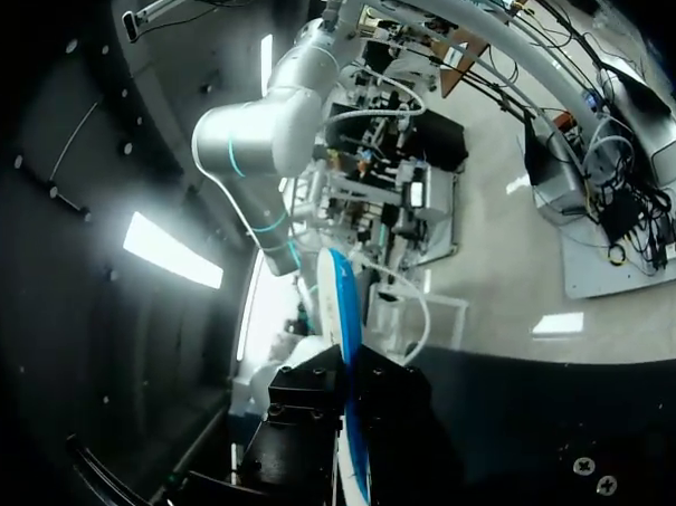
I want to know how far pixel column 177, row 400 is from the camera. Roughly 264.6 centimetres from the viewpoint.
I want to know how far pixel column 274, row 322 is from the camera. Roughly 491.9 centimetres from the viewpoint.
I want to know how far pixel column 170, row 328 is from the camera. Roughly 270.8 centimetres from the viewpoint.
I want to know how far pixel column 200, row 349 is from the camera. Roughly 362.2 centimetres from the viewpoint.
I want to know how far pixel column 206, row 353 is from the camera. Roughly 380.9 centimetres from the viewpoint.
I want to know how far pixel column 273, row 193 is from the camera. Roughly 43.2 centimetres from the viewpoint.
